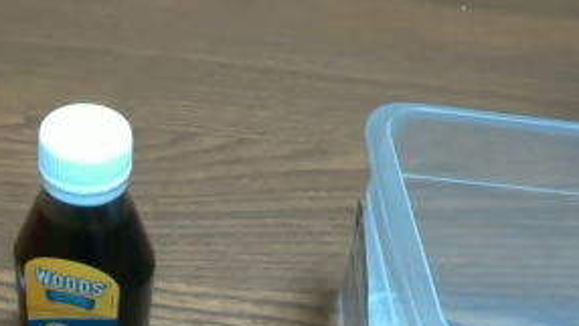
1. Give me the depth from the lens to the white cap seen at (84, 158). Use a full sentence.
The range from the camera to the white cap seen at (84, 158) is 20.1 cm.
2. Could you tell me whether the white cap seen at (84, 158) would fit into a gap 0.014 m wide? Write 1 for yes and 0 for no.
0
